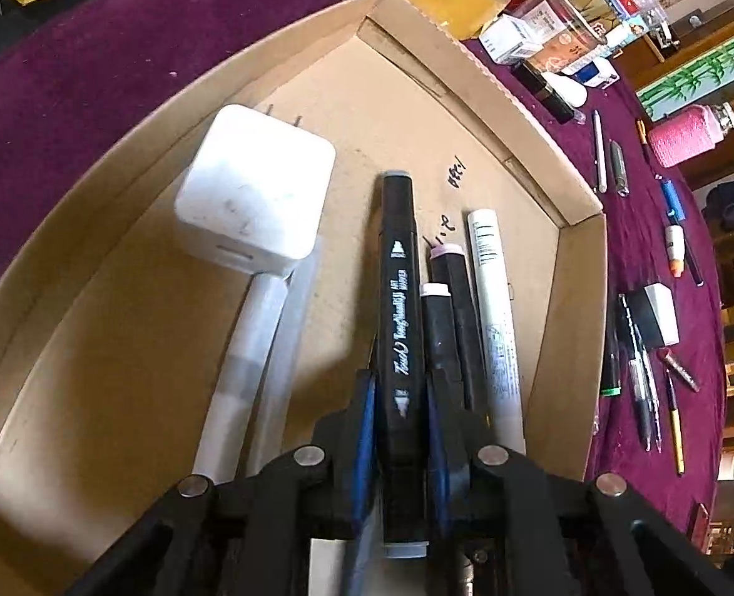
Input: I need to know: is pixel column 551, row 34 over 5 inches from the camera? (yes/no)
Output: Yes
Input: For pixel column 364, row 438 and pixel column 592, row 501, which is farther from the camera? Reply in plain English.
Output: My answer is pixel column 364, row 438.
Input: Which is closer to the camera if you compare pixel column 490, row 194 and pixel column 375, row 368? Reply in plain English.
Output: I'd say pixel column 375, row 368.
Input: What's the camera's distance to pixel column 505, row 419? Reply in plain English.
Output: Roughly 6.1 inches.
